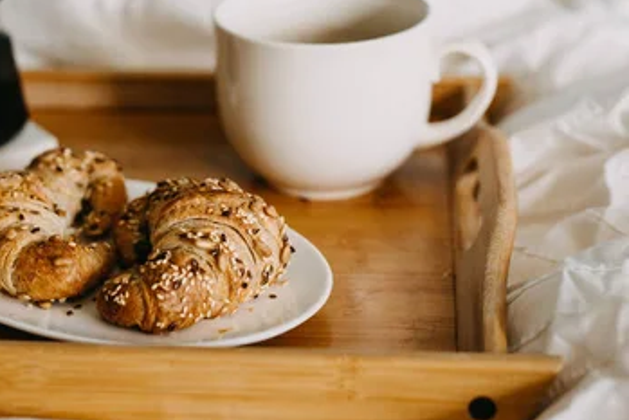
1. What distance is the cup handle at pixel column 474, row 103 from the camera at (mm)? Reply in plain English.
The camera sees the cup handle at pixel column 474, row 103 at a depth of 939mm.
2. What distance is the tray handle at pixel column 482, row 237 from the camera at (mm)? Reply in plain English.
The camera sees the tray handle at pixel column 482, row 237 at a depth of 854mm.
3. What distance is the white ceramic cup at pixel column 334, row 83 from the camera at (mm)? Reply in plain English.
The camera sees the white ceramic cup at pixel column 334, row 83 at a depth of 889mm.
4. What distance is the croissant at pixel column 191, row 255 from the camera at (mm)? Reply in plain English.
The camera sees the croissant at pixel column 191, row 255 at a depth of 782mm.
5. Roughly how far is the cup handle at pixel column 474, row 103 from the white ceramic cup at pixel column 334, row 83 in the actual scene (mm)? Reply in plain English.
Going straight from the cup handle at pixel column 474, row 103 to the white ceramic cup at pixel column 334, row 83 covers 83mm.
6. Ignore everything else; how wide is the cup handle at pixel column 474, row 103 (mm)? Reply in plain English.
The cup handle at pixel column 474, row 103 is approximately 30mm in width.
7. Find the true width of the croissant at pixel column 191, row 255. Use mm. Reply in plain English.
The croissant at pixel column 191, row 255 is roughly 56mm across.
